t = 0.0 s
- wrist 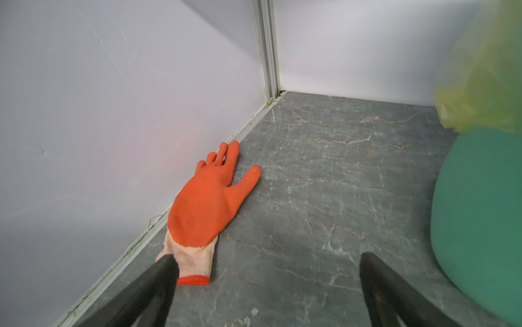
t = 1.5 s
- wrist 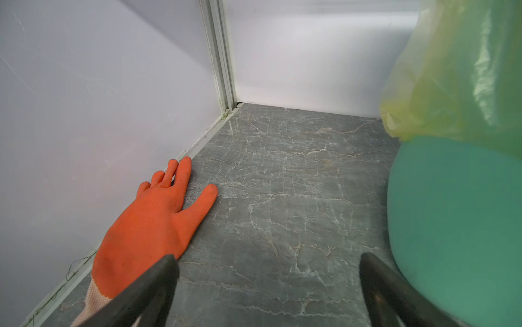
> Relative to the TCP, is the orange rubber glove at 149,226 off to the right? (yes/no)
No
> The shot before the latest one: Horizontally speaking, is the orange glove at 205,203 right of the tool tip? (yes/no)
No
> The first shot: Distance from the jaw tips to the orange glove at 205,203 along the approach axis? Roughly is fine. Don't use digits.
One hundred thirty-eight millimetres
